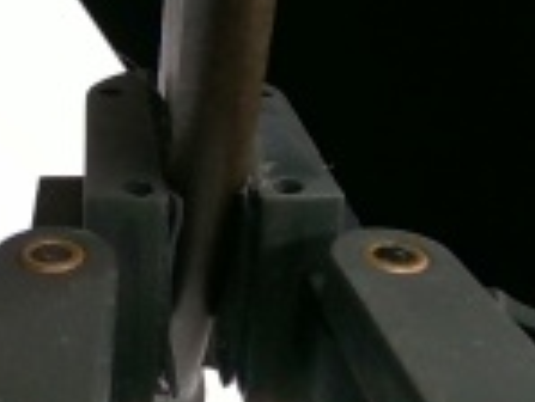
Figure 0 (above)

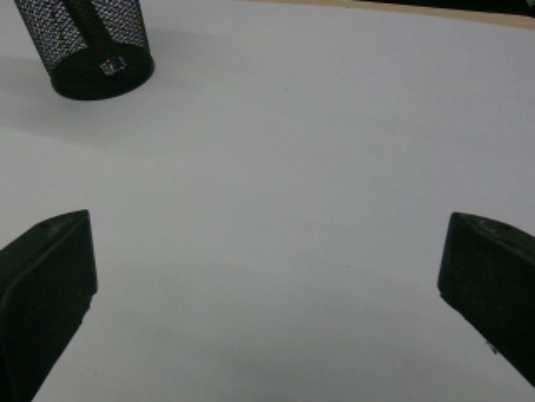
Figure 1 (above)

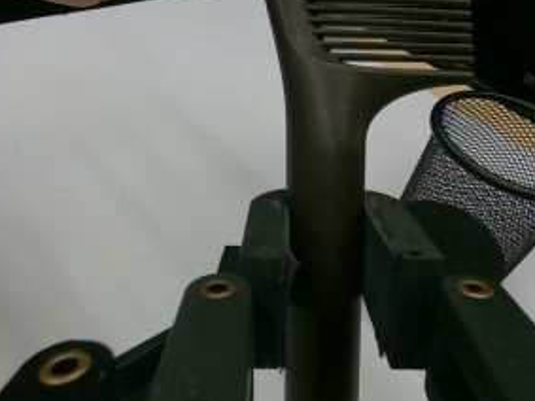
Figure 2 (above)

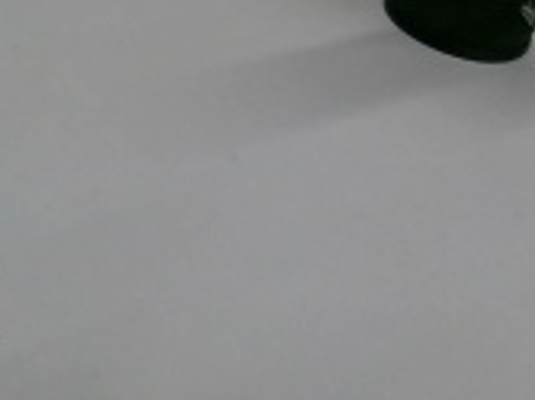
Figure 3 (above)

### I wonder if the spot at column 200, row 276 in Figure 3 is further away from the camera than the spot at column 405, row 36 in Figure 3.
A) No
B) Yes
A

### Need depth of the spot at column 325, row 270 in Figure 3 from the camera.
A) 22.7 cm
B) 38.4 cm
A

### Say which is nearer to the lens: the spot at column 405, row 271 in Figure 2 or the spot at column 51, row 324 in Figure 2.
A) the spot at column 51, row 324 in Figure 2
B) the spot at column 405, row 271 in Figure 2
B

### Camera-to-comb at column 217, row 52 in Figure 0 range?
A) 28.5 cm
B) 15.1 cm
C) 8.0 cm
C

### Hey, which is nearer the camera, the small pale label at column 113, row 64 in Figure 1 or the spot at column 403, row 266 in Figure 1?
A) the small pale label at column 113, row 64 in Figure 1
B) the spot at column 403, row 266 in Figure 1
B

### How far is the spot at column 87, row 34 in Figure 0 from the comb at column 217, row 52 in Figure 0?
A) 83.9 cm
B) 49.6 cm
B

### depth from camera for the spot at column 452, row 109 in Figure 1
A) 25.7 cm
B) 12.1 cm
A

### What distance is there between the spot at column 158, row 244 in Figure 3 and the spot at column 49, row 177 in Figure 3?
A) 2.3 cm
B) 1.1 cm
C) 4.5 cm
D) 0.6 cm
C

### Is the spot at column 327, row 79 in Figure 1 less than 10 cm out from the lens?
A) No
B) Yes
A

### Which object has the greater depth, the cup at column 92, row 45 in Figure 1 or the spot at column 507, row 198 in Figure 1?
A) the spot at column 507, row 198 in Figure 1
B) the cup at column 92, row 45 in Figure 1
B

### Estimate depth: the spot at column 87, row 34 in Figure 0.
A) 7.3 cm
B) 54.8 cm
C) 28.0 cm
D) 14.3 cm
B

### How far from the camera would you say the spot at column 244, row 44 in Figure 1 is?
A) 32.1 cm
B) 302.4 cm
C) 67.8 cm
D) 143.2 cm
A

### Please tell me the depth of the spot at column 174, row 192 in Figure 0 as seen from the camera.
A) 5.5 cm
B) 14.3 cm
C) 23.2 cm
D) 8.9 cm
D

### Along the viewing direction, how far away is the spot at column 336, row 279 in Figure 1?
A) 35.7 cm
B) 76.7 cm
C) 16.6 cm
C

